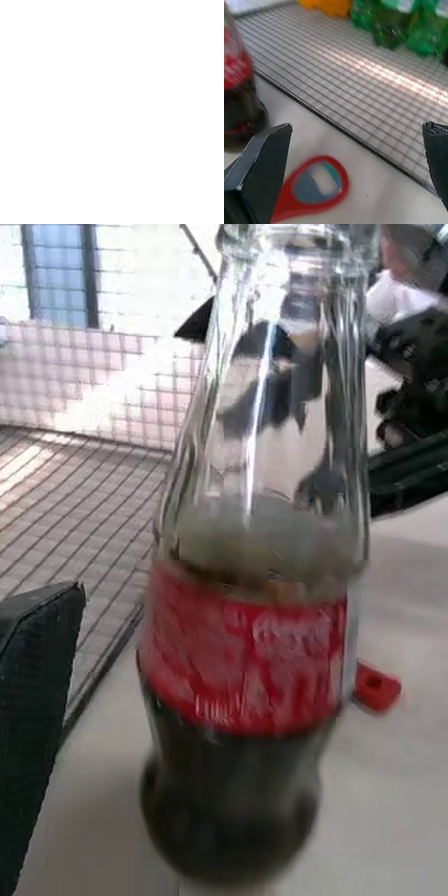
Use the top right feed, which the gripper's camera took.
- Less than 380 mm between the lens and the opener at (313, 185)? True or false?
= true
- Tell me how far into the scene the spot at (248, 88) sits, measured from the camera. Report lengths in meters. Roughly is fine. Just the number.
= 0.14
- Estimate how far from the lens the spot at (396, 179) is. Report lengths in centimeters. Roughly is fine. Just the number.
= 17
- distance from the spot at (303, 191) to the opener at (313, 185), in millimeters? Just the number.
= 10
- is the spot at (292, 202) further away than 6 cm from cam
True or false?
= true
